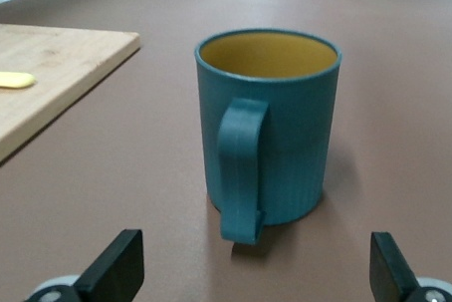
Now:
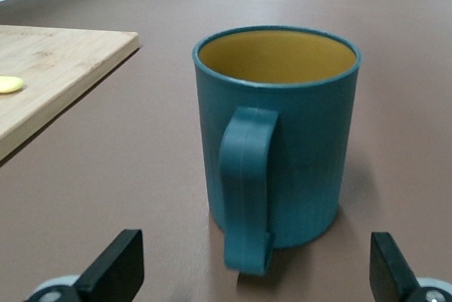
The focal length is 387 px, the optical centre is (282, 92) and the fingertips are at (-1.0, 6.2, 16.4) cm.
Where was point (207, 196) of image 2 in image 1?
[205, 181]
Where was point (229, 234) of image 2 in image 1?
[225, 210]
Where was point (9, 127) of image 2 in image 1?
[24, 118]
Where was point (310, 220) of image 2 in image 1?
[296, 201]
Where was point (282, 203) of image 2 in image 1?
[271, 184]
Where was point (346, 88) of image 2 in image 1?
[329, 83]
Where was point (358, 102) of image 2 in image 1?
[345, 99]
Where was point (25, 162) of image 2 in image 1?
[38, 151]
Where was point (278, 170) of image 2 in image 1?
[267, 154]
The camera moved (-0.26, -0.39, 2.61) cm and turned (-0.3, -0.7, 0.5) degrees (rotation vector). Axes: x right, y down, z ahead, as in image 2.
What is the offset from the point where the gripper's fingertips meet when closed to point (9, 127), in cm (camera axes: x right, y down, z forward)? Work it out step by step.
Match in image 1: (24, 118)
Lens distortion: small
Corrected for the turn = (24, 118) rotated by (0.3, 0.7, -0.5) degrees = (31, 118)
Shift in x = 31 − 9 = 22 px
Pixels from centre = 31 − 282 = -251 px
Depth = (focal length × move right − pixels from centre × move ahead) ÷ shift = (387 × (-0.26) − (-251) × 2.61) ÷ 22 = (-100.62 − (-655.11)) ÷ 22 = 554.49 ÷ 22 = 25.2 cm
Right of the camera ≈ -18.0 cm
Down from the camera ≈ 2.3 cm
Offset = (right, down, depth) − fingertips = (-18.0, 2.3, 25.2) − (-1.0, 6.2, 16.4) = (-17.0, -3.9, 8.8) cm
If I closed now, would that point be between the fingertips? no
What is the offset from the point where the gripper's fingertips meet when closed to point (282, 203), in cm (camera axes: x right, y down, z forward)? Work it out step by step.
Match in image 1: (271, 184)
Lens distortion: small
Corrected for the turn = (271, 184) rotated by (0.3, 0.7, -0.5) degrees = (277, 182)
Shift in y = 182 − 203 = -21 px
Pixels from centre = 182 − 92 = 90 px
Depth = (focal length × move down − pixels from centre × move ahead) ÷ shift = (387 × (-0.39) − 90 × 2.61) ÷ (-21) = (-150.93 − 234.9) ÷ (-21) = -385.83 ÷ (-21) = 18.4 cm
Right of the camera = (x − centre x) × depth ÷ focal length = (282 − 282) × 18.4 ÷ 387 = 0.0 cm
Down from the camera = (y − centre y) × depth ÷ focal length = (203 − 92) × 18.4 ÷ 387 = 5.3 cm
Offset = (right, down, depth) − fingertips = (0.0, 5.3, 18.4) − (-1.0, 6.2, 16.4) = (1.0, -0.9, 2.0) cm
If I closed now, would that point be between the fingertips? no
